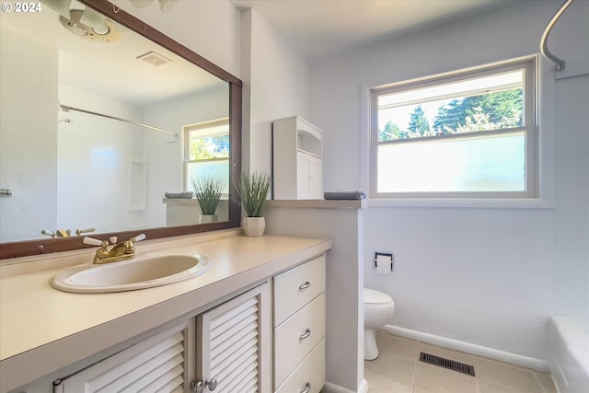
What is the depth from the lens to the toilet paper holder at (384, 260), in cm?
204.7
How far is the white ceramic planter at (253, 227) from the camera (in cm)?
155.8
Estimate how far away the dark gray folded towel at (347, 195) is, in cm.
134.0
